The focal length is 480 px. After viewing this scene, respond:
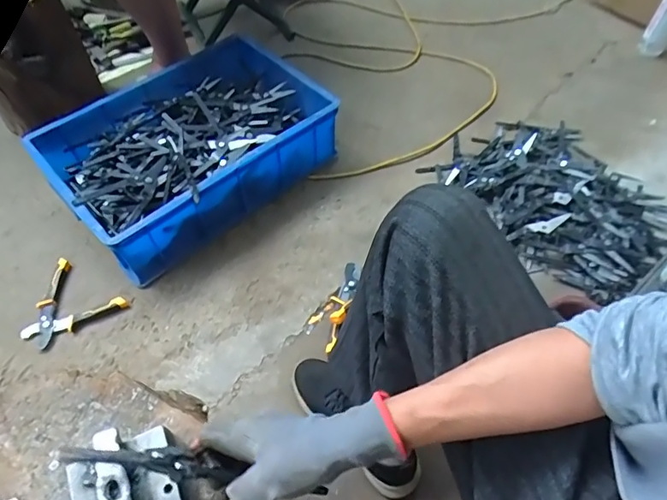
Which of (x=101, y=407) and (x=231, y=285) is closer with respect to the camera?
(x=101, y=407)

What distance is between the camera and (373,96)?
114.2cm

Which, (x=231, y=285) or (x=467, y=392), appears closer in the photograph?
(x=467, y=392)

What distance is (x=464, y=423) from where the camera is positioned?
0.351 meters

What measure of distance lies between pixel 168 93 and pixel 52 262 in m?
0.424

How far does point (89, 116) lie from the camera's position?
964mm

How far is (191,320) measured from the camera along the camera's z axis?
2.759 feet

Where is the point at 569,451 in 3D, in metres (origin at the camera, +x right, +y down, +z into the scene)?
(0.187, 0.160, 0.379)

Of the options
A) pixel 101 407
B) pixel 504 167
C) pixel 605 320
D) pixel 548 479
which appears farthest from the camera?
pixel 504 167

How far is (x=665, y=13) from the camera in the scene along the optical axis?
1.135 metres

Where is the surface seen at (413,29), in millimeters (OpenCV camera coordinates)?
(198, -547, 1185)

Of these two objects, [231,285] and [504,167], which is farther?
[504,167]

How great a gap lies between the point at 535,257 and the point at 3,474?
84.9cm

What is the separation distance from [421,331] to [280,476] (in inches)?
6.28

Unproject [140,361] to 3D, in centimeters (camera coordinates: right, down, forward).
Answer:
(-32.4, 18.7, 80.2)

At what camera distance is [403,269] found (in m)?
0.402

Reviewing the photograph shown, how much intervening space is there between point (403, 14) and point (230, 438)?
112.1cm

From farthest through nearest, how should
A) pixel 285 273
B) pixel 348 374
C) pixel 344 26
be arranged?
pixel 344 26 > pixel 285 273 > pixel 348 374

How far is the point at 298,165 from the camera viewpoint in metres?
0.977

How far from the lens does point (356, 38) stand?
3.983 feet

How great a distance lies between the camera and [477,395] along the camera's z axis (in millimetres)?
348

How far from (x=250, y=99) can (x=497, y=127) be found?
21.24 inches

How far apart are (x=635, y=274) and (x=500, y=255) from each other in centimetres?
64.0
